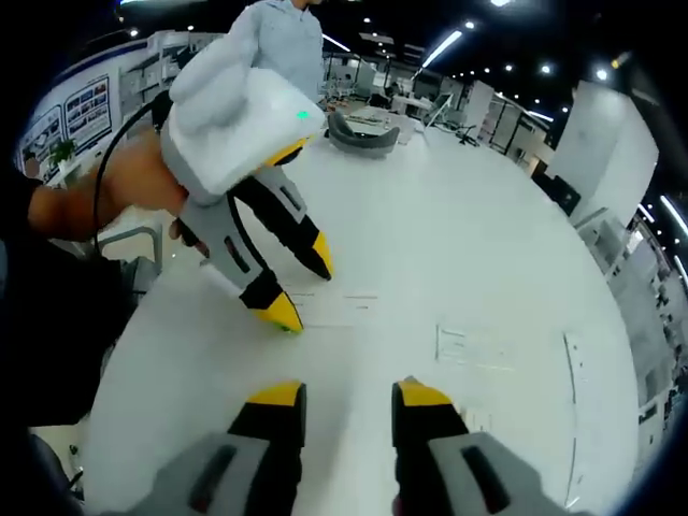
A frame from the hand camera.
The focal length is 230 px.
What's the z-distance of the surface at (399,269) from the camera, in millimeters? About 254 millimeters.
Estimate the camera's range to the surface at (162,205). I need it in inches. About 3.7 inches.
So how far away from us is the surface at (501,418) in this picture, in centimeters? About 14.9 centimeters.
